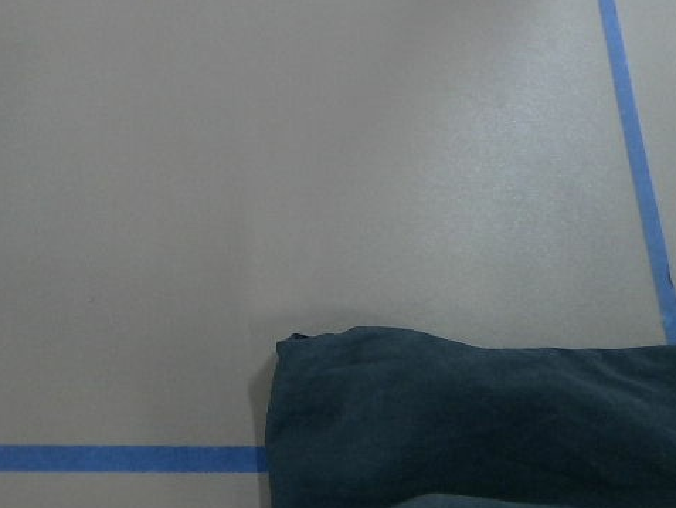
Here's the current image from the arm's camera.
Q1. Give the depth of the spot at pixel 536,125 relative to the camera.
(A) 19.0 cm
(B) 33.8 cm
A1. B

Q2. Does the spot at pixel 620,75 appear deeper in the image than the spot at pixel 131,501?
(A) No
(B) Yes
A2. B

Q3. Need depth of the spot at pixel 262,409 from the camera.
(A) 18.8 cm
(B) 27.9 cm
(C) 61.6 cm
(D) 41.5 cm
A3. B

Q4. distance camera the spot at pixel 411,275
(A) 20.6 cm
(B) 30.5 cm
A4. B

Q5. the depth at the spot at pixel 420,97?
(A) 17.6 cm
(B) 33.6 cm
A5. B

